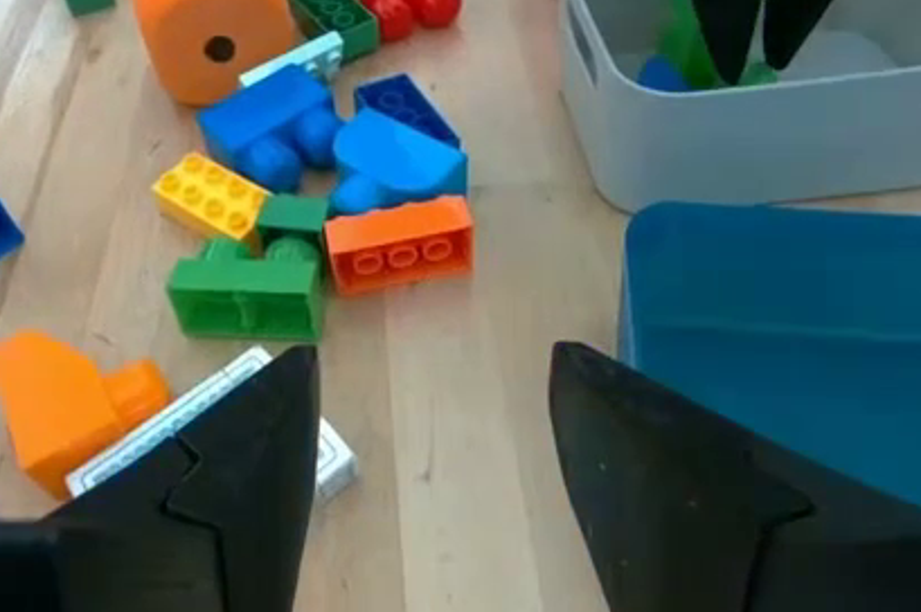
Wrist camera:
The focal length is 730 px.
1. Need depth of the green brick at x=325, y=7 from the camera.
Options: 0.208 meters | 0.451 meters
0.451 meters
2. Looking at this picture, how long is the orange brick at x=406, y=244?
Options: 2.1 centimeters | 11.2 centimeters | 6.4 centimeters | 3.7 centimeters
6.4 centimeters
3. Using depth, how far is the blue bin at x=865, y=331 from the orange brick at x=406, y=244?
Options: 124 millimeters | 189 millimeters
189 millimeters
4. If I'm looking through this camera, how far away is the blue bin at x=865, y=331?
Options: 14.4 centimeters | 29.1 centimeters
29.1 centimeters
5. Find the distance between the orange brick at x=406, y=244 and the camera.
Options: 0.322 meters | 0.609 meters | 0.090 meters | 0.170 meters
0.322 meters
